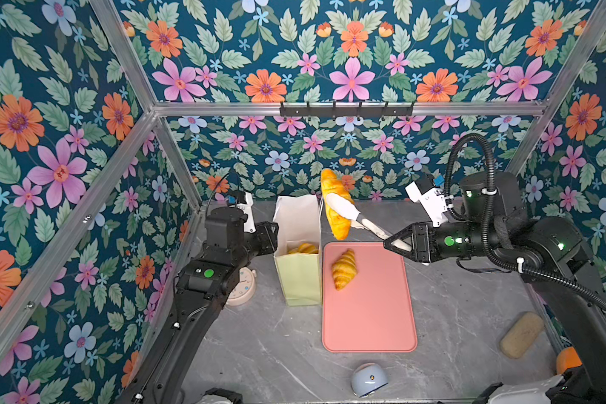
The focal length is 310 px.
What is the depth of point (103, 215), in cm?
78.6
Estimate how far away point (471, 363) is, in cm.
85.7
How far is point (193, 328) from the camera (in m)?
0.464
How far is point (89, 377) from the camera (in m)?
0.742
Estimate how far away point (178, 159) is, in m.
1.090
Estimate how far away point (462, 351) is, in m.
0.875
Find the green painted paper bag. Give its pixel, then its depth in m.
(298, 253), 0.761 m
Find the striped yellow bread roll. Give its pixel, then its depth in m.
(305, 247), 0.952 m
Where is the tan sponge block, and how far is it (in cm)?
(515, 341), 85.6 cm
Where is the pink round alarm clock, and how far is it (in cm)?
(242, 294), 95.1 cm
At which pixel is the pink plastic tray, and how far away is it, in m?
(367, 307), 0.966 m
